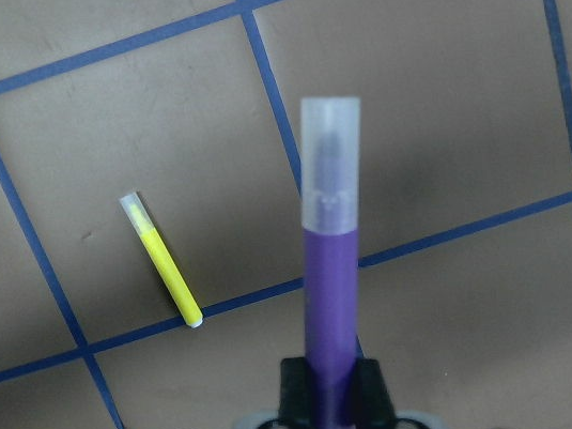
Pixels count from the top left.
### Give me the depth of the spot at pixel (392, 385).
48.1 cm.

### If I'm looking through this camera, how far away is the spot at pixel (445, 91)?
41.5 cm.

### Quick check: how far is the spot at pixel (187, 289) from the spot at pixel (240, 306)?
5.0 cm.

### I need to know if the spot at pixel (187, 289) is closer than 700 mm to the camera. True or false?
True.

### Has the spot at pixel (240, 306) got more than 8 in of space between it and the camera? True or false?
True.

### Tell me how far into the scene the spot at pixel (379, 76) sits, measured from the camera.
41.1 cm.

